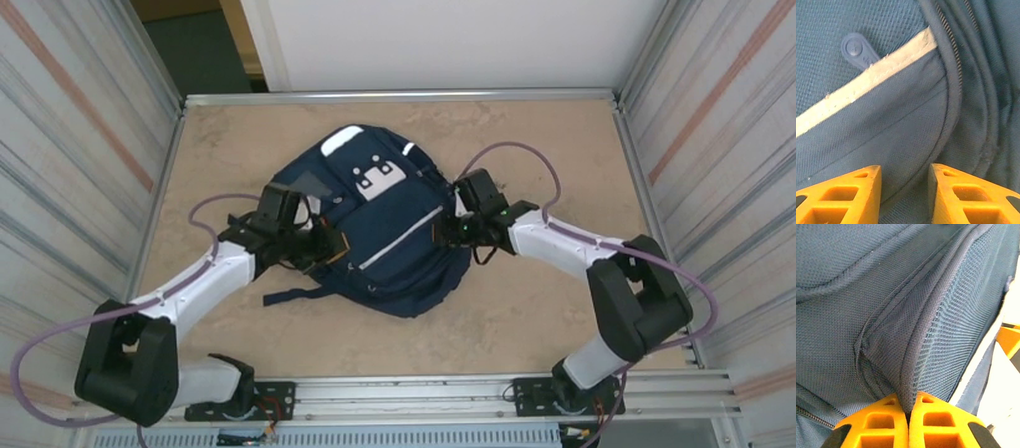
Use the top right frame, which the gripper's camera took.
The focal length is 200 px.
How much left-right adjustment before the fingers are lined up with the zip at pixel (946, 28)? right: 0.018 metres
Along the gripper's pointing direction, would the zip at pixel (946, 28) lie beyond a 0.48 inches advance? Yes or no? yes
